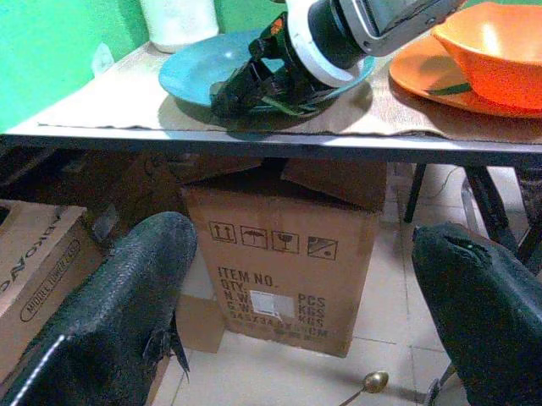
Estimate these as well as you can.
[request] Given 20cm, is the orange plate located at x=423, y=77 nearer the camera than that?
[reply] No.
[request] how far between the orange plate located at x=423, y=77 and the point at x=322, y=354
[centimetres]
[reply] 69.5
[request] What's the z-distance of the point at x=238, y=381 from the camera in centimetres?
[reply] 80.6
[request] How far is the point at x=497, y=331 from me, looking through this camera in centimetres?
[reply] 6.6
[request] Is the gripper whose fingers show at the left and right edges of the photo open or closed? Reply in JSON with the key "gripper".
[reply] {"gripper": "open"}
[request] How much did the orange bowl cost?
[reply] Can't tell from the photo.
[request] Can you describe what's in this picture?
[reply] A robot arm with a dark gripper reaches over a blue plate on a table beside orange dishware, with cardboard boxes and a spoon on the tiled floor below.
